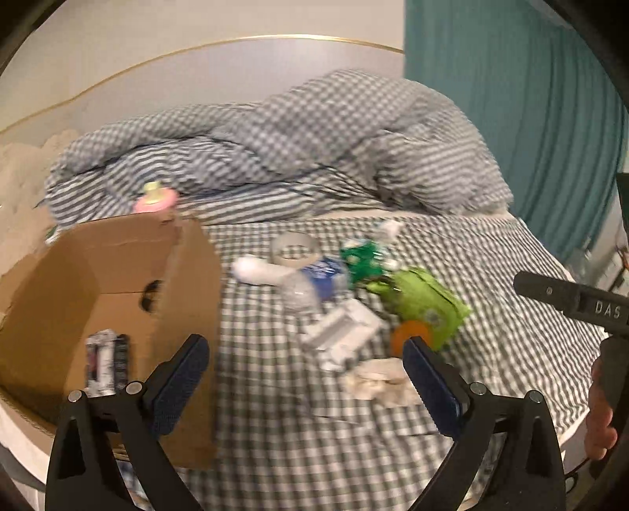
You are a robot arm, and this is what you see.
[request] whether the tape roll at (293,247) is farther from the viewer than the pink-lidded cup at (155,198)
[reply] yes
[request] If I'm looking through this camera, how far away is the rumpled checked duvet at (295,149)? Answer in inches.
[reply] 17.1
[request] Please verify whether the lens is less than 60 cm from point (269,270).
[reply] yes
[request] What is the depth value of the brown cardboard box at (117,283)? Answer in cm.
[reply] 32.3
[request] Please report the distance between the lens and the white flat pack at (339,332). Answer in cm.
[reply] 29.8
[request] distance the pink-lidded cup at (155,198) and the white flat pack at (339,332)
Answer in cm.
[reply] 36.3
